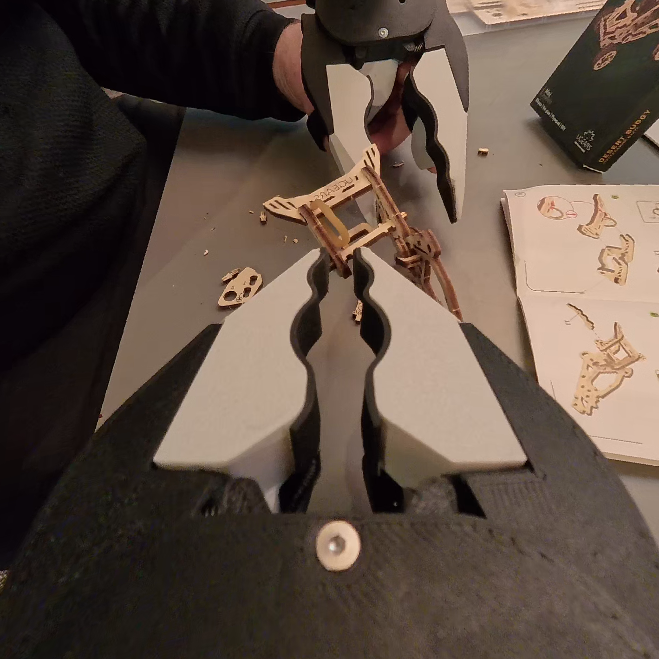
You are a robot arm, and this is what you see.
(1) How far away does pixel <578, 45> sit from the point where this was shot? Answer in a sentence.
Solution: The depth is 25.3 centimetres.
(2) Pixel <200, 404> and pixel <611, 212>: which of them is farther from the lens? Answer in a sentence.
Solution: That's pixel <611, 212>.
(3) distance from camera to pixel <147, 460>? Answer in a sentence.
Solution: Its depth is about 6.8 centimetres.
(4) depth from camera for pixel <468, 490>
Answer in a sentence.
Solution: It's about 6.3 centimetres away.
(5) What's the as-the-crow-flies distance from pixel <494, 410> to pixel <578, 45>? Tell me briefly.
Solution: Around 33.2 centimetres.
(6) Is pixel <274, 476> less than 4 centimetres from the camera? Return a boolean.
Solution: False
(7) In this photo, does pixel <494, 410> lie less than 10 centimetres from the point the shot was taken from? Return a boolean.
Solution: True
